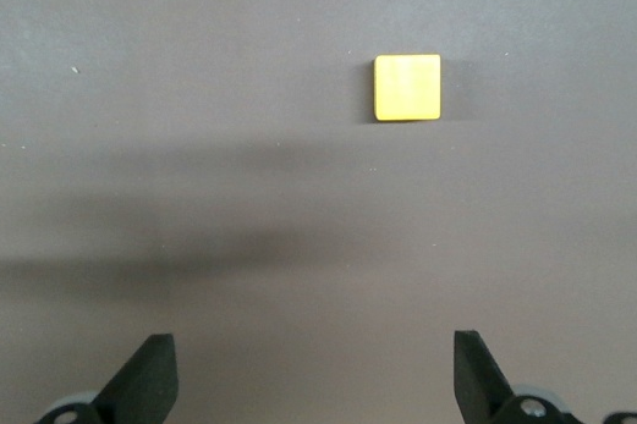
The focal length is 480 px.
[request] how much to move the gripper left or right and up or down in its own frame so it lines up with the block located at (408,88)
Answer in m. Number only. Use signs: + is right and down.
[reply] (0.060, -0.098)
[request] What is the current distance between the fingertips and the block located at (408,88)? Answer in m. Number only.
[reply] 0.239
